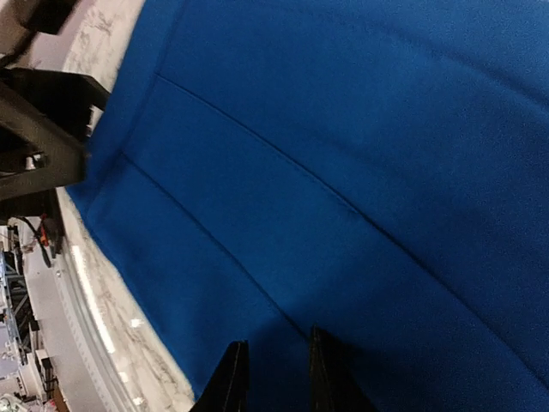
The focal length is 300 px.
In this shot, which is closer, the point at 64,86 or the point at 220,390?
the point at 220,390

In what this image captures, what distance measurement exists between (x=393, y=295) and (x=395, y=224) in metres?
0.022

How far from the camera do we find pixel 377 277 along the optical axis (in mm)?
84

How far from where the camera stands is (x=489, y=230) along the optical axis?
66 mm

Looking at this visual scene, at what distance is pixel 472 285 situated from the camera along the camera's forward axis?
68mm

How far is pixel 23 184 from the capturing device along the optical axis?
0.329 ft

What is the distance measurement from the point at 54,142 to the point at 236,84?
8.2 centimetres

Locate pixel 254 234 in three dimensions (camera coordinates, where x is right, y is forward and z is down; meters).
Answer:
(-0.005, 0.112, 0.012)

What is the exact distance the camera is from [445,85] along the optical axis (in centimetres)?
7.5

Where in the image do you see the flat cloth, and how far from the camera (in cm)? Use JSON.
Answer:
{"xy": [343, 154], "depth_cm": 9.4}

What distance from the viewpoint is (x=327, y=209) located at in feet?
0.314

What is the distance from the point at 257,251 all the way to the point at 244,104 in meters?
0.061

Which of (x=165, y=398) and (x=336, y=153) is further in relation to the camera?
(x=165, y=398)

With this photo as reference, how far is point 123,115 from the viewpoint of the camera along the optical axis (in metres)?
0.175

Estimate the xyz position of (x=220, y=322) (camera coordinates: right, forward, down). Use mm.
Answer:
(-19, 116, 49)

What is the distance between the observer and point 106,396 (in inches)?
10.89

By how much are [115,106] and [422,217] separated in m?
0.198

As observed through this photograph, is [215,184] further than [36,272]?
No
